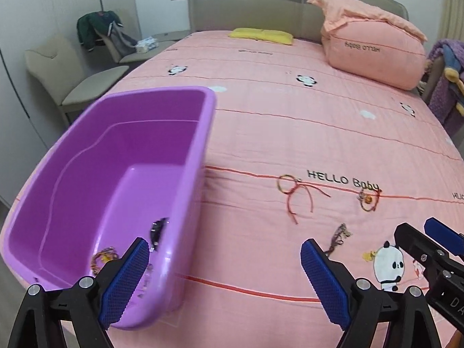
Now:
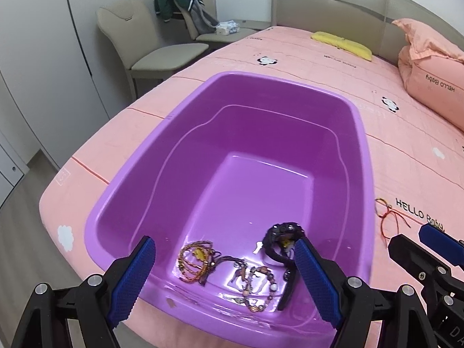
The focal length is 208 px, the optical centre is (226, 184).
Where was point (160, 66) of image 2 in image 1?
[85, 97]
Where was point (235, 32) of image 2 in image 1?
[154, 47]
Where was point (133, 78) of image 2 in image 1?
[65, 113]
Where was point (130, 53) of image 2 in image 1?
[59, 89]
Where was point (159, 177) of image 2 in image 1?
[52, 199]
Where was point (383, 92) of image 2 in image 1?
[299, 71]
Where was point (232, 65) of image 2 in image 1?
[142, 83]
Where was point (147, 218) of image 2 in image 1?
[50, 233]
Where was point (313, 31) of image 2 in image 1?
[232, 29]
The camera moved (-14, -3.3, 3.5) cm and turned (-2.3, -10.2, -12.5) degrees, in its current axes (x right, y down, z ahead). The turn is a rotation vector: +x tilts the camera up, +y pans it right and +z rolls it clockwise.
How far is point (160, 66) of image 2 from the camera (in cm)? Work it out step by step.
In image 1: (85, 97)
Lens distortion: too large to triangulate
Estimated depth ≈ 93.7 cm
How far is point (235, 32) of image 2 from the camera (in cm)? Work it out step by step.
In image 1: (154, 47)
Lens distortion: too large to triangulate
Estimated depth ≈ 121.2 cm
